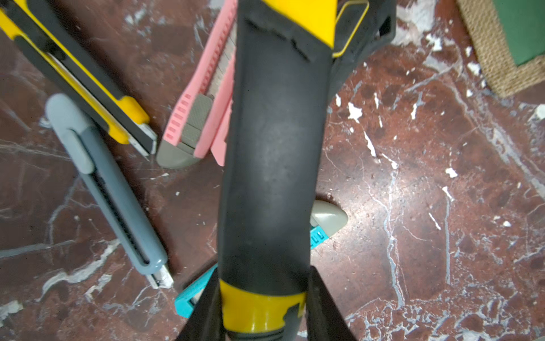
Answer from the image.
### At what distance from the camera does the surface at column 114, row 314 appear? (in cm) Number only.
17.9

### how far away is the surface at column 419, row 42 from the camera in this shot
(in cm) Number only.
12.9

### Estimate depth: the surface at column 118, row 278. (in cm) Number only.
17.4

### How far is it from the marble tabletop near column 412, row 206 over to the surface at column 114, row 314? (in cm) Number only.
27.7

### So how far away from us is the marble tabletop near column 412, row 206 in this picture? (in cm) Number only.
14.4

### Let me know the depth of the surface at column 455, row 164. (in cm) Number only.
13.8

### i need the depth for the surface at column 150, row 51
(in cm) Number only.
14.4

